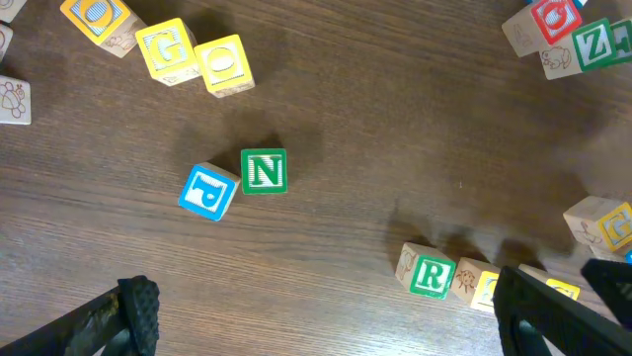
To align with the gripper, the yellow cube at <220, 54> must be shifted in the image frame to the right.
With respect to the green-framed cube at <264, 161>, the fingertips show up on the right side of the frame.
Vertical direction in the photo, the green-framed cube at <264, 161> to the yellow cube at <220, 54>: up.
